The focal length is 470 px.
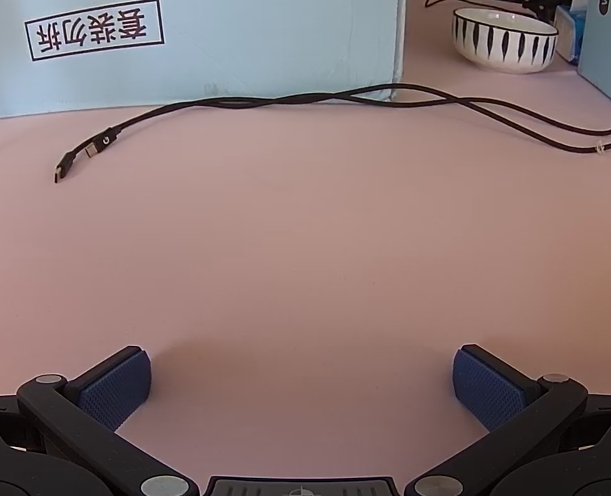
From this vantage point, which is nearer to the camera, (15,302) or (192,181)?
(15,302)

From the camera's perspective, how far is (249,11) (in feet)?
0.961

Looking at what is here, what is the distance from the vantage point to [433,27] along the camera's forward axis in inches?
21.48

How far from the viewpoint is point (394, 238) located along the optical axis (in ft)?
0.683

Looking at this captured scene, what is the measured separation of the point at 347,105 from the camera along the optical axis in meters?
0.330

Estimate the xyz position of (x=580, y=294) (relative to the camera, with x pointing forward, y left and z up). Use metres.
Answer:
(0.176, -0.118, -0.020)

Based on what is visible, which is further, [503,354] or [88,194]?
[88,194]

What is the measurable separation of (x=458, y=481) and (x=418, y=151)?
0.773 ft

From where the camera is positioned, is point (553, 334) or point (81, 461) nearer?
point (81, 461)

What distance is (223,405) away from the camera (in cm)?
14.2

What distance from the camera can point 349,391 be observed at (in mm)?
146

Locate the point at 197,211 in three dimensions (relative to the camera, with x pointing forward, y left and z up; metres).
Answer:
(0.228, 0.054, 0.018)

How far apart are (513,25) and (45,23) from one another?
0.446 metres

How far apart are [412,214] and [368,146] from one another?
7.4 cm

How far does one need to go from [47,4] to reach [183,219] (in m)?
0.240

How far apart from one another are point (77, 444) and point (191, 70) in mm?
309

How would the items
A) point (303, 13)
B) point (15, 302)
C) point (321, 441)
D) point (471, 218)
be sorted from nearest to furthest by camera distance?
point (321, 441), point (15, 302), point (471, 218), point (303, 13)

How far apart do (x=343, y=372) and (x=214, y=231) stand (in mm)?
97

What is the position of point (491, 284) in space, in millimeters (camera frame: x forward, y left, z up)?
(183, -77, -15)

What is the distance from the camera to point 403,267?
0.632ft

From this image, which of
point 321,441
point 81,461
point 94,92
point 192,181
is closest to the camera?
point 81,461

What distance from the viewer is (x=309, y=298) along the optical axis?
0.180m

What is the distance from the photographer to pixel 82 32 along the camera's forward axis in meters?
0.308
